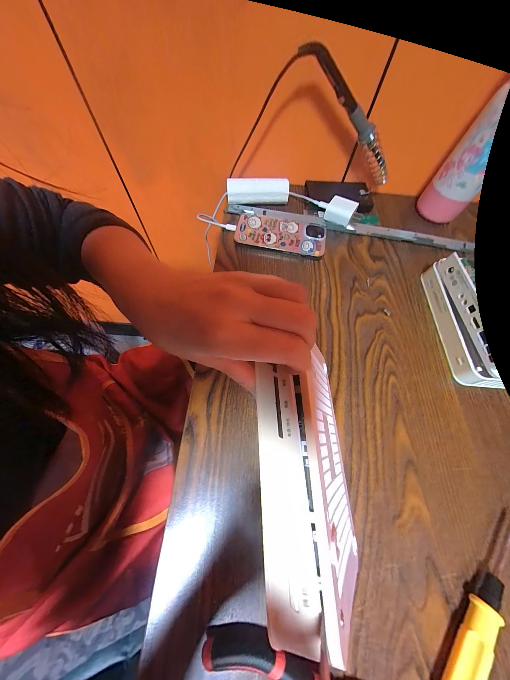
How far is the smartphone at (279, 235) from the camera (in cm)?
35.0
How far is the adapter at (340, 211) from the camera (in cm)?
36.2
